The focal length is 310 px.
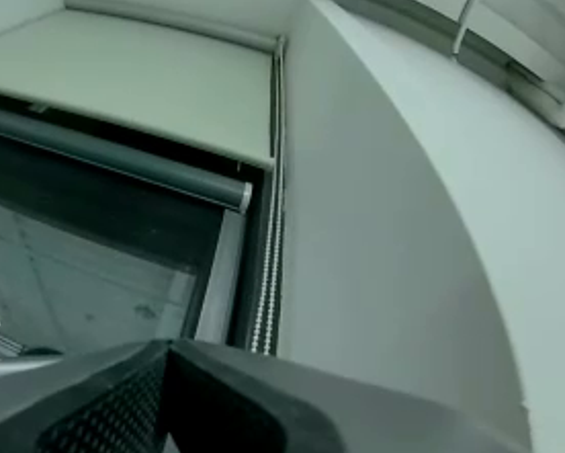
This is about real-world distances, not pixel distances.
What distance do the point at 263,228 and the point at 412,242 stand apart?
253 millimetres

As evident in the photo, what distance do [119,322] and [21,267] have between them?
0.140 meters

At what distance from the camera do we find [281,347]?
31.6 centimetres

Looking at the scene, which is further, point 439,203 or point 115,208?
point 115,208

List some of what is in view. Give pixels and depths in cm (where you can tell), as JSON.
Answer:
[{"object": "dark glass", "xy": [23, 253]}, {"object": "roller blind", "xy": [125, 76], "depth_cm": 52.6}, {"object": "bead chain", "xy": [277, 220]}]

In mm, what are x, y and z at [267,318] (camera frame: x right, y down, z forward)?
(-14, 99, 340)

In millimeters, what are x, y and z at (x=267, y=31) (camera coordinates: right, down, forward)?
(-14, -624, 909)

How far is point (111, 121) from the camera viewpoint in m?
0.433

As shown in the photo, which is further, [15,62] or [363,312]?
[15,62]

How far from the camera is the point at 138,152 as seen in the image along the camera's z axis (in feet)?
1.410

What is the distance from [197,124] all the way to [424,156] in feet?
1.341

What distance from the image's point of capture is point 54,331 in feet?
0.860

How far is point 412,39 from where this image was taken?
1227mm

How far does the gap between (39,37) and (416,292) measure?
0.888 m

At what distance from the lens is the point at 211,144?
48.4 cm

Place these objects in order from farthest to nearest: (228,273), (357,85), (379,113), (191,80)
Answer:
(191,80), (228,273), (357,85), (379,113)

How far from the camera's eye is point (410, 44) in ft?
3.719

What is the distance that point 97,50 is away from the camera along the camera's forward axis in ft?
1.844
